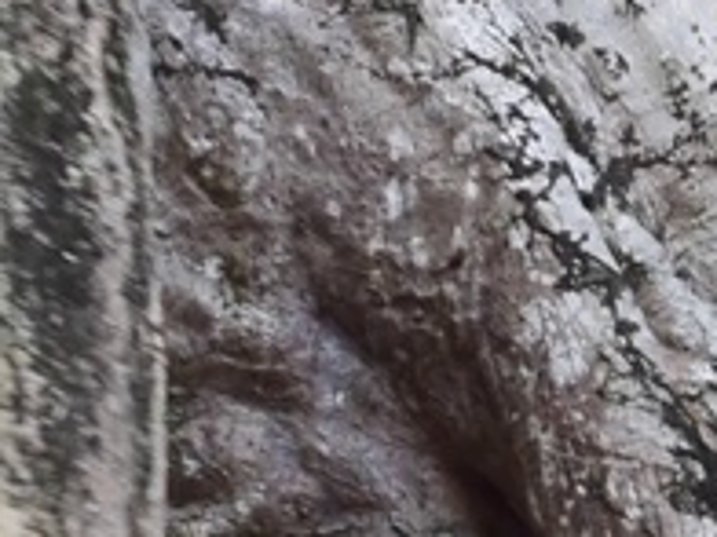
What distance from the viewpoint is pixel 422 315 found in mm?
2142

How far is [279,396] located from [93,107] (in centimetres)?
66

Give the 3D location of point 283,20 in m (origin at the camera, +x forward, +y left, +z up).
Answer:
(2.25, 0.08, 0.26)

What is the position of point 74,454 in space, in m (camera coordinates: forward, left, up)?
(1.36, 0.18, -0.12)

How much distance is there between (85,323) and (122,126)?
21 centimetres

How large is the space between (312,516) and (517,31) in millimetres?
564

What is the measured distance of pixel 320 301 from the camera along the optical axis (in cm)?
221

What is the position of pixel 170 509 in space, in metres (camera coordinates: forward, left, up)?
(2.07, 0.18, -0.24)

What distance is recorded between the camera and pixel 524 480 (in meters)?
2.05

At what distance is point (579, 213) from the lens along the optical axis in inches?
83.7

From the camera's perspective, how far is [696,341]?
2.09 m

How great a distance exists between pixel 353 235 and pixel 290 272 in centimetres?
8

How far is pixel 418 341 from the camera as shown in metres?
2.15

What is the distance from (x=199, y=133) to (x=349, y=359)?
28 cm

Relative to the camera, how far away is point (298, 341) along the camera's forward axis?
218cm

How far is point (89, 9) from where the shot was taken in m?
1.64

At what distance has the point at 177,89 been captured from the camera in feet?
7.23

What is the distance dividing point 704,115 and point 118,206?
0.93 metres
